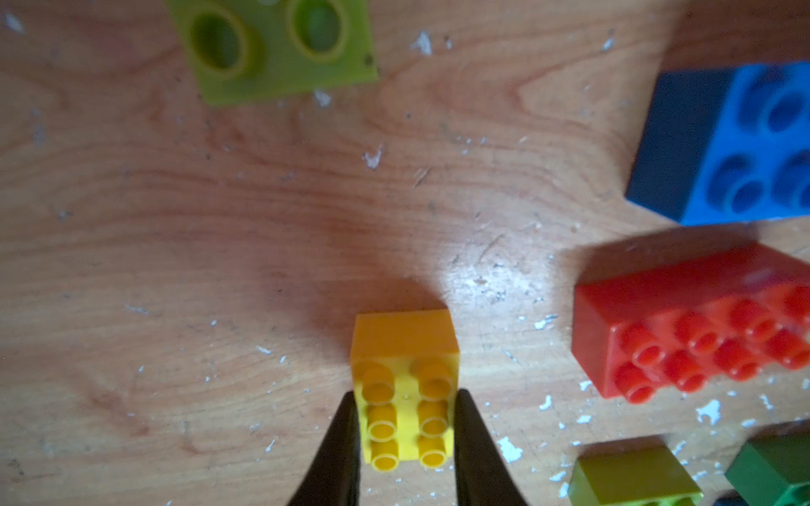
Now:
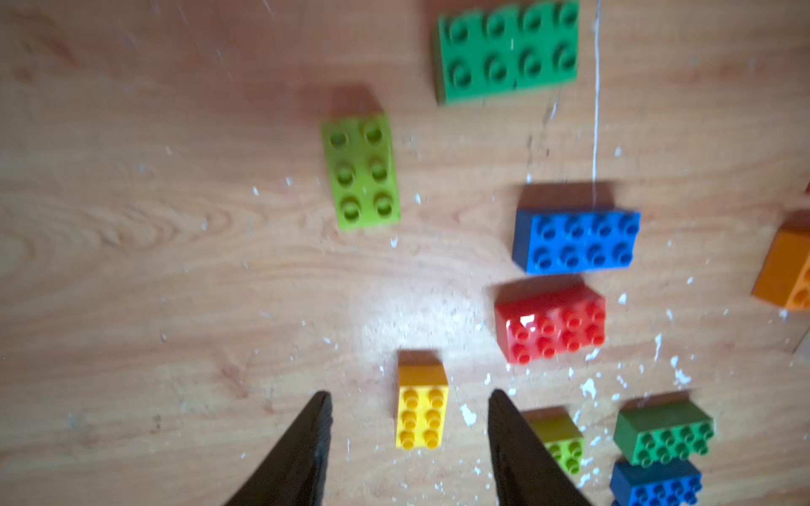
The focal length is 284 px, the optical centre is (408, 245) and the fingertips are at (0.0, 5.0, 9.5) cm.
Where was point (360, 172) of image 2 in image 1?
out of view
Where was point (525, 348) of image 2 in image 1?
[642, 371]
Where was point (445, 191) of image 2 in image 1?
[493, 22]
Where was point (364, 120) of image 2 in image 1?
out of view
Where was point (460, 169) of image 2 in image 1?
out of view
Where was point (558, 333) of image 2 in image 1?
[716, 346]
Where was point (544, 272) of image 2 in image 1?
[731, 217]
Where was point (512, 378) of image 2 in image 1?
[587, 400]
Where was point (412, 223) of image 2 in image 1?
[413, 110]
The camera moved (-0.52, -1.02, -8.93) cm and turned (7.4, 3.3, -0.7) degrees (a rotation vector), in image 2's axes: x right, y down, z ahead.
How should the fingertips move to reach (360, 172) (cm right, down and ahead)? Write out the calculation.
Same point in image 1: out of view, so can't triangulate
Depth by eye ≈ 13.5 cm
Right of the camera ≈ -2.3 cm
Down from the camera ≈ -3.3 cm
From the fingertips = (right, down, depth) - fingertips = (-2.3, -3.3, 13.5) - (0.0, 5.0, 9.5) = (-2.3, -8.3, 4.0) cm
Between the fingers? no
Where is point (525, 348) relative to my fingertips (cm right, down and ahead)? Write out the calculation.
Same point in image 1: (642, 371)
Lens distortion: small
With the camera's turn undone = (642, 371) rotated by (-7.4, -3.3, 0.7) degrees = (629, 414)
Disparity in x = 629 - 525 = 104 px
Pixels from centre = 629 - 408 = 221 px
Depth = (focal length · move right - pixels from centre · move ahead) / disparity = (284 · (-0.52) - 221 · (-8.93)) / 104 = (-147.68 - (-1973.53)) / 104 = 1825.85 / 104 = 17.6 cm
Right of the camera ≈ 7.2 cm
Down from the camera ≈ 5.9 cm
From the fingertips = (right, down, depth) - fingertips = (7.2, 5.9, 17.6) - (0.0, 5.0, 9.5) = (7.2, 0.9, 8.1) cm
Between the fingers? no
